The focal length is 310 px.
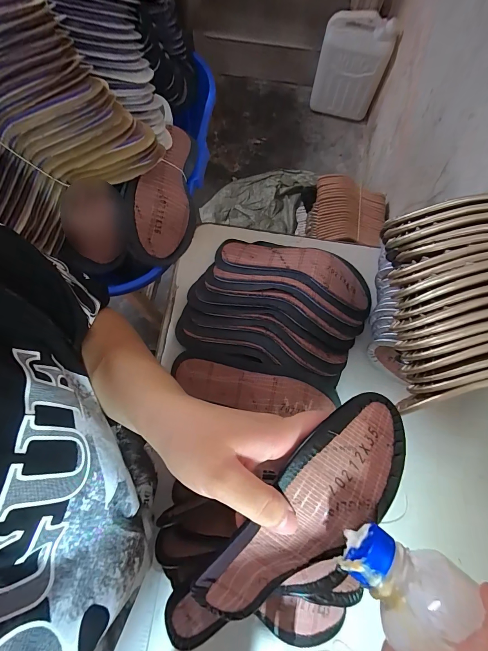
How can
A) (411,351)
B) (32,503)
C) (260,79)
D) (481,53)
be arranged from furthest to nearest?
1. (260,79)
2. (481,53)
3. (411,351)
4. (32,503)

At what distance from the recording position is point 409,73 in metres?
0.92

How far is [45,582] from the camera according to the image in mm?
193

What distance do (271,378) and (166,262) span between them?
0.23 m

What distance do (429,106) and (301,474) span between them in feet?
3.25

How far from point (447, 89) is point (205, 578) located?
1026 mm

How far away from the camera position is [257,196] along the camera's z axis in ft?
4.38

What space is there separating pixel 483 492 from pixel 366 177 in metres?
1.13

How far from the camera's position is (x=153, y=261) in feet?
1.52

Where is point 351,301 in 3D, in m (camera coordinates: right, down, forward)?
(0.147, -0.033, 0.422)

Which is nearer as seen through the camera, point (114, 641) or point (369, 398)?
point (369, 398)

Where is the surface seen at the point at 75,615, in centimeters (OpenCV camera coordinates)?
(-10.6, 18.3, 19.5)

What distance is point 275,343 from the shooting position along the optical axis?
15.66 inches

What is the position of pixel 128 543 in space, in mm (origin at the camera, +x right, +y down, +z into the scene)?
(-96, 182, 258)

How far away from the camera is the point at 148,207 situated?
0.44m

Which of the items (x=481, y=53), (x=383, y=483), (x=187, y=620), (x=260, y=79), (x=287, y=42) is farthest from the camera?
(x=260, y=79)

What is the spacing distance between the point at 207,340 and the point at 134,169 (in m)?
0.24

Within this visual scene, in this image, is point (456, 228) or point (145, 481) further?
point (145, 481)

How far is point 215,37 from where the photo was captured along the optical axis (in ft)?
4.26

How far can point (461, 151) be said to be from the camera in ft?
2.17

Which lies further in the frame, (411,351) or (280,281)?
(280,281)

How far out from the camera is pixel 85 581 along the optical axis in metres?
0.22

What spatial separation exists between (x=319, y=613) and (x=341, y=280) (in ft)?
1.29
